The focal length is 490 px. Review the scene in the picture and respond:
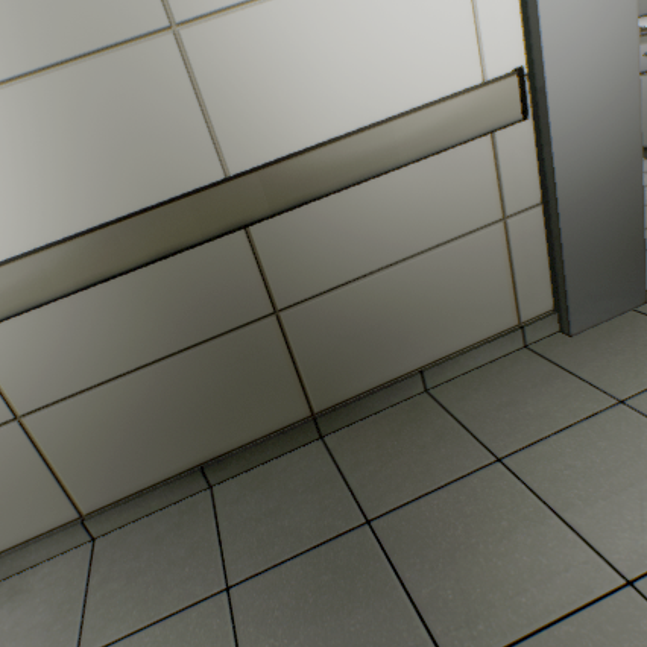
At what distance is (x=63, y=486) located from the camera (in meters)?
1.82

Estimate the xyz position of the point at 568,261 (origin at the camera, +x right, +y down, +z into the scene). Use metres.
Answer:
(1.00, -0.26, 2.09)

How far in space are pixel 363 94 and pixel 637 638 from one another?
167cm

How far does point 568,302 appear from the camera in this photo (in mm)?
2174

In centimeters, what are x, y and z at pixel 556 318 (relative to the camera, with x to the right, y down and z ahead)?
(103, -3, 227)

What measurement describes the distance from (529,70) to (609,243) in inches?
31.5

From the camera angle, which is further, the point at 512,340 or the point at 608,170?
the point at 512,340

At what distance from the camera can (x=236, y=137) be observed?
5.14 feet

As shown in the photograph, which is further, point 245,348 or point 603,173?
point 603,173

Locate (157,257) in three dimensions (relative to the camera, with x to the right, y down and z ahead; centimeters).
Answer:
(-56, -22, 157)

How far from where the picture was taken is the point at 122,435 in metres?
1.82

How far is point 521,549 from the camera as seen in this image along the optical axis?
4.81 ft

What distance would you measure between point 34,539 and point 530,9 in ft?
8.77

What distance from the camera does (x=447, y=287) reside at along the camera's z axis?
6.73 ft

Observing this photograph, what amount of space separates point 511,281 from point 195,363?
53.7 inches

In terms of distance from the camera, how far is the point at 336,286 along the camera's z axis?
6.19 ft

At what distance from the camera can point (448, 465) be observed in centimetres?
180

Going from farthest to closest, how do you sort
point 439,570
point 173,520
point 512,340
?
point 512,340
point 173,520
point 439,570

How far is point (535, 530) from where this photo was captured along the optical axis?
151 centimetres

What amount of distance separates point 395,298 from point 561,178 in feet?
2.54

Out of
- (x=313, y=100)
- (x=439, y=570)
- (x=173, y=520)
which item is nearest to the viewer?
(x=439, y=570)

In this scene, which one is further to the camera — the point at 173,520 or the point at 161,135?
the point at 173,520

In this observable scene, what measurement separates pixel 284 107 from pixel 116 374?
1.11 m
